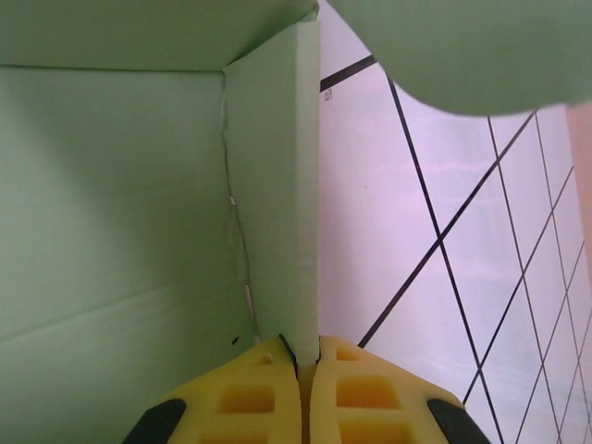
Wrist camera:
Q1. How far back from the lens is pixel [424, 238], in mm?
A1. 187

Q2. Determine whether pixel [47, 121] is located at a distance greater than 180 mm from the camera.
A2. no

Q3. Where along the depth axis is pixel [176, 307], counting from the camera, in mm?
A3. 99

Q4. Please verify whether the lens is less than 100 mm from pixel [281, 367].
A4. yes

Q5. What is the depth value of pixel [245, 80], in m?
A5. 0.092

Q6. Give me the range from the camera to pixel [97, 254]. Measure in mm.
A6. 86

